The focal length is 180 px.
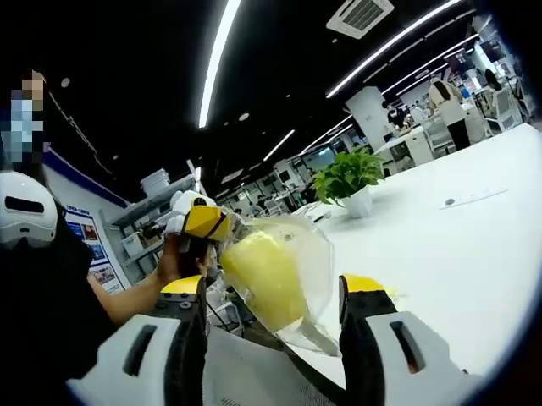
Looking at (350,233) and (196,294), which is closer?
(196,294)

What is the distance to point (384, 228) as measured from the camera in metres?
0.55

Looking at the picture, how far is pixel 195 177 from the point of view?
7.233 feet

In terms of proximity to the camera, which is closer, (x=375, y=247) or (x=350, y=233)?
(x=375, y=247)

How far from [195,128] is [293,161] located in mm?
3371

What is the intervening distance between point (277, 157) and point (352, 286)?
572.0 cm

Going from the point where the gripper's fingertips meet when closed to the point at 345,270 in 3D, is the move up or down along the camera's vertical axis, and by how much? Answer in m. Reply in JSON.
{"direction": "down", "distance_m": 0.162}

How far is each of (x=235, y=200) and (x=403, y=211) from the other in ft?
18.16

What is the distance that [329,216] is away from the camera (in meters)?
1.10

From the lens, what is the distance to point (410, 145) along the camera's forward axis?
225.6 centimetres

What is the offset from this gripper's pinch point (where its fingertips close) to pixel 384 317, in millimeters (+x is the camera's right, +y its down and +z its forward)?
(39, -2, -73)

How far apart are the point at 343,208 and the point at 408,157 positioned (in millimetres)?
2872

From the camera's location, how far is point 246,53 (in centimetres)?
176.2

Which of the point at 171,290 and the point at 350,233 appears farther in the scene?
the point at 350,233

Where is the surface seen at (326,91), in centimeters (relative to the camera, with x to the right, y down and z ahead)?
(136.9, -275.1, 379.6)

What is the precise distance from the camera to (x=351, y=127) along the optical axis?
202.62 inches

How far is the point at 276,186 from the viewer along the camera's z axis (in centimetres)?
569.9

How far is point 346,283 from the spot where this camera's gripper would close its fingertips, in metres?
0.05

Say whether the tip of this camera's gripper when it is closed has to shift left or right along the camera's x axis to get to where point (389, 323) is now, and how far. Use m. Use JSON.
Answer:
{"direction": "right", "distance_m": 0.039}

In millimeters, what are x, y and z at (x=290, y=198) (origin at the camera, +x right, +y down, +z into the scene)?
(565, -40, 5514)

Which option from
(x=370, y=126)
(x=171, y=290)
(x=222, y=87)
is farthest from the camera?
(x=370, y=126)

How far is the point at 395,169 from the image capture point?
138.54 inches

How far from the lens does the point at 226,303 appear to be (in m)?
1.03

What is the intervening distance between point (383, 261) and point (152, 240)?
7.675ft

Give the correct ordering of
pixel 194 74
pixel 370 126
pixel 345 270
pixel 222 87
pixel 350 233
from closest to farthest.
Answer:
pixel 345 270, pixel 350 233, pixel 194 74, pixel 222 87, pixel 370 126

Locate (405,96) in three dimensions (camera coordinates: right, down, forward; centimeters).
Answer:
(445.6, -346.3, 398.5)

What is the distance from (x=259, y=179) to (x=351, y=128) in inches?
139.34
